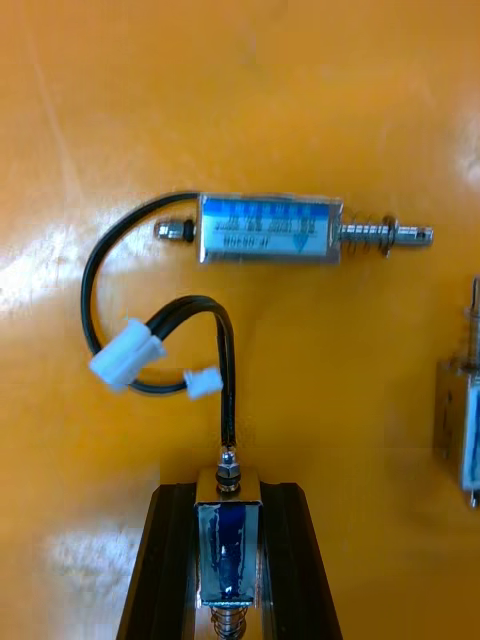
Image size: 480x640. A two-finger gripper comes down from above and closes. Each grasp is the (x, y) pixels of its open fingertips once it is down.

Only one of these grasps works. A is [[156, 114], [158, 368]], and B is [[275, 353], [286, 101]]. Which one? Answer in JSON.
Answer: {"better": "B", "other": "blocked"}

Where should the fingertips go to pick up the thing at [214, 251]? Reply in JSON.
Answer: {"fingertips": [[287, 307], [293, 153]]}

